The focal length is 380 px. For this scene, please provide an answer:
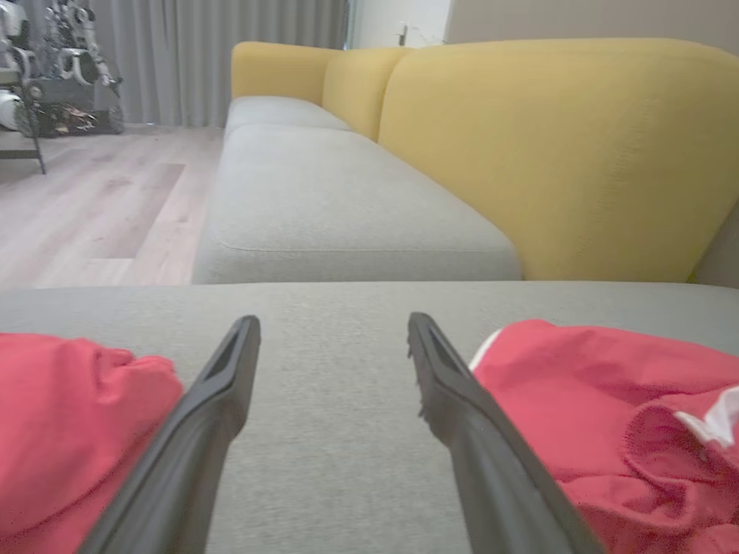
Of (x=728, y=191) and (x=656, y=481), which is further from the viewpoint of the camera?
(x=728, y=191)

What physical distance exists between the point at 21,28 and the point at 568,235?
3.683 m

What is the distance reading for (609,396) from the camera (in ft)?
0.888

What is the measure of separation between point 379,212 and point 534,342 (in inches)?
17.12

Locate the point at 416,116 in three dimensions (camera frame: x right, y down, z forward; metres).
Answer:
(0.146, -0.503, 1.217)

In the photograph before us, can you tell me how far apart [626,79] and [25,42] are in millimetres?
3668

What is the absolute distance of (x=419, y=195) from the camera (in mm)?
785

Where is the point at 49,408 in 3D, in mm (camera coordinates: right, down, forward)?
(-143, 59, 149)

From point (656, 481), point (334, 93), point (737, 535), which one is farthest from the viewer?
point (334, 93)

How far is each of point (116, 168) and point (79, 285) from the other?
127.5cm

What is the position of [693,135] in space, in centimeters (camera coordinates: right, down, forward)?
(47.1, -20.5, 58.1)

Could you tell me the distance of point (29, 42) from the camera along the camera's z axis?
245.3 centimetres

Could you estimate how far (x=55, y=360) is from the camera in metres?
0.162

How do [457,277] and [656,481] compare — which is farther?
[457,277]

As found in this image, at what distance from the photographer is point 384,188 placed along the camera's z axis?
77.0cm

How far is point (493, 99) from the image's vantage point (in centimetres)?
85.4

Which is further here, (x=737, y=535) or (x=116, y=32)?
(x=116, y=32)

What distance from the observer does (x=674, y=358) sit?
269 mm

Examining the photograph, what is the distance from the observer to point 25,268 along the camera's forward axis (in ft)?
3.175

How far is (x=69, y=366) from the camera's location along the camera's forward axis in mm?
162

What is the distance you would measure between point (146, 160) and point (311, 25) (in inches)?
77.85

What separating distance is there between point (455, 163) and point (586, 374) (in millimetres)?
799

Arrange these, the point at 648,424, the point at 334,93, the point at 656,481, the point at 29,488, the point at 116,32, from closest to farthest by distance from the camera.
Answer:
the point at 29,488 < the point at 656,481 < the point at 648,424 < the point at 334,93 < the point at 116,32
